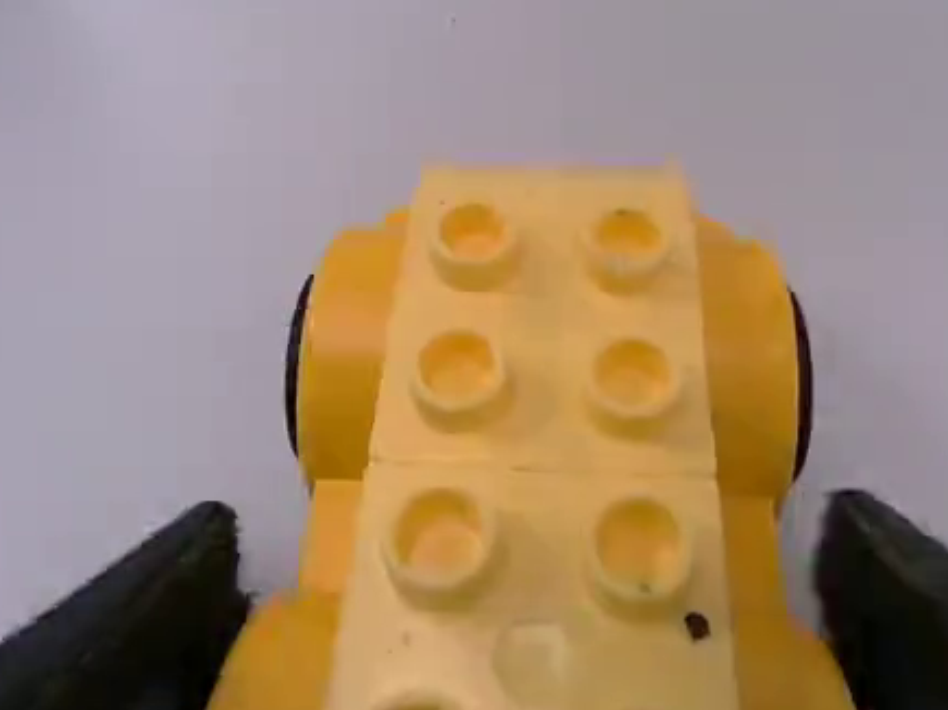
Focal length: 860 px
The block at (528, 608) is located 29 millimeters from the end effector's fingertips.
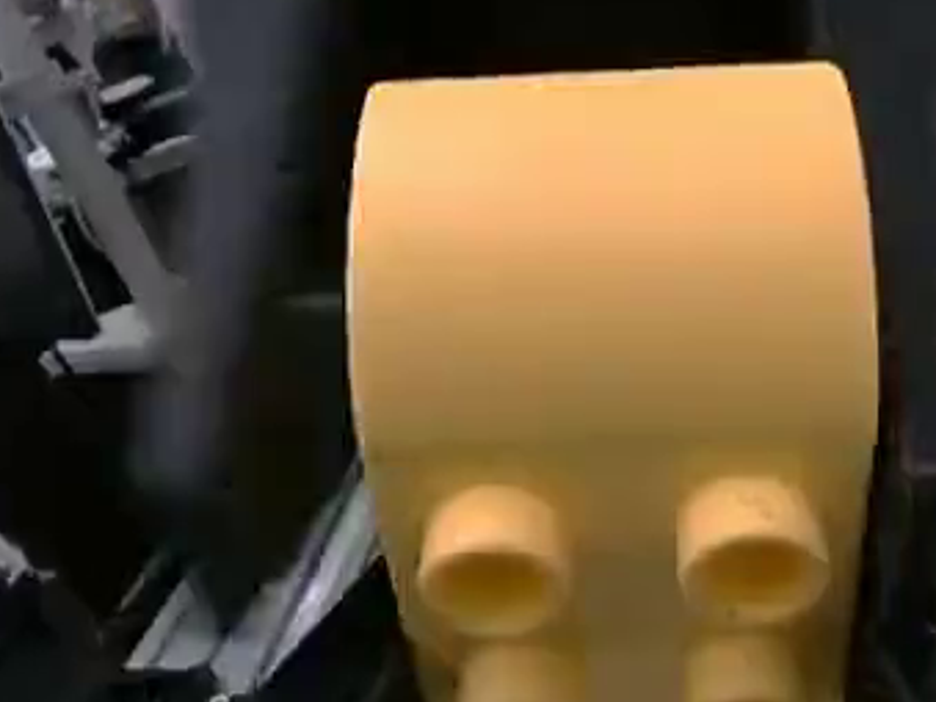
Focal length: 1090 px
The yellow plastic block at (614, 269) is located 43 millimeters from the end effector's fingertips.
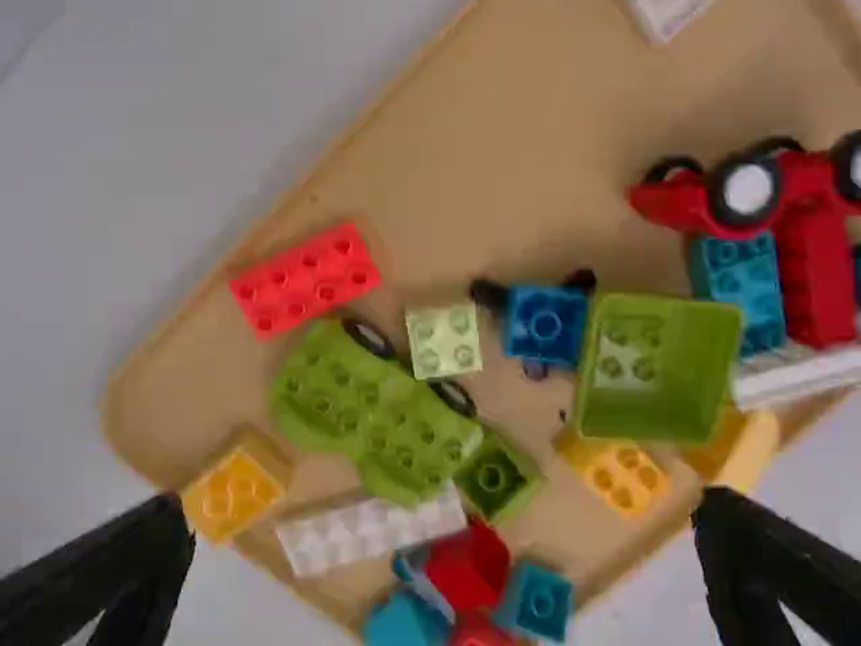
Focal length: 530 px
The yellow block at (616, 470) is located 194 millimeters from the end effector's fingertips.
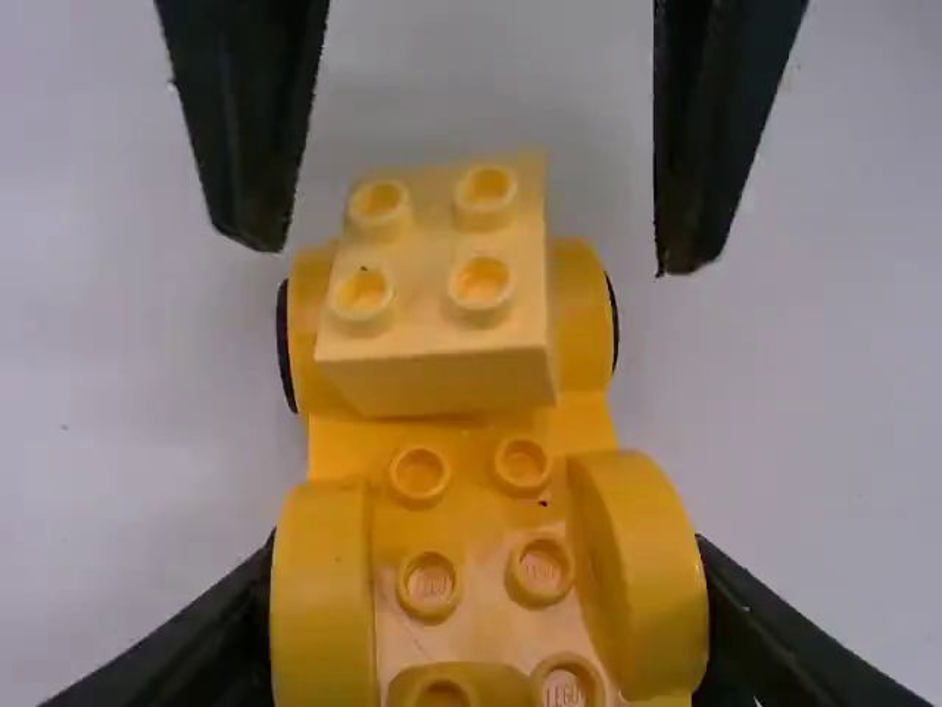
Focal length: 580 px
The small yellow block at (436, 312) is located 45 millimeters from the end effector's fingertips.
